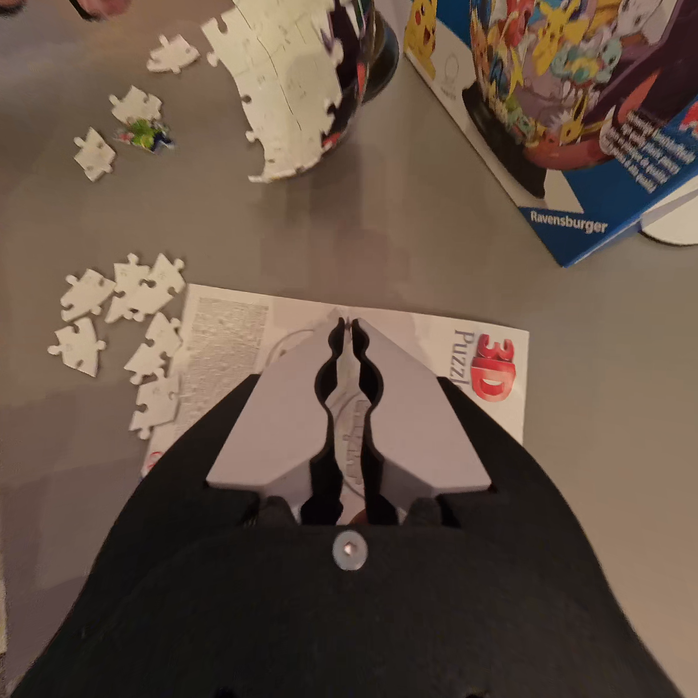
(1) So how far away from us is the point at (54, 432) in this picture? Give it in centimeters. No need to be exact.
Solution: About 18 cm.
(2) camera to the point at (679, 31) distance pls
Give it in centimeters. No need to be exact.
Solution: About 9 cm.
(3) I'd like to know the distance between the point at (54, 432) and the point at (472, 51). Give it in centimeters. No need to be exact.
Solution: Approximately 33 cm.
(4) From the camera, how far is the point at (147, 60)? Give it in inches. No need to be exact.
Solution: It's roughly 9 in from the lens.
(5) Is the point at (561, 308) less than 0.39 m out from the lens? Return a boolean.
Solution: True
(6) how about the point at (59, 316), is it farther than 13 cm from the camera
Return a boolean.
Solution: True
